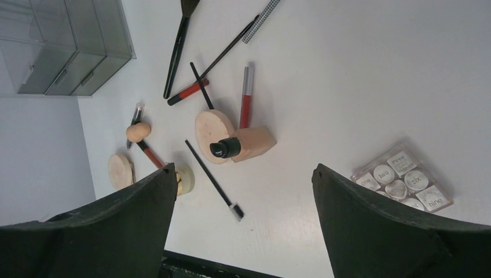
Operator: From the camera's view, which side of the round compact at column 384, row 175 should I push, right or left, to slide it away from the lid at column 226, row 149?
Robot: Left
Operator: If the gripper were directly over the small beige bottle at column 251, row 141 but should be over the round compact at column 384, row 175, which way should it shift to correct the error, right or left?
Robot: Right
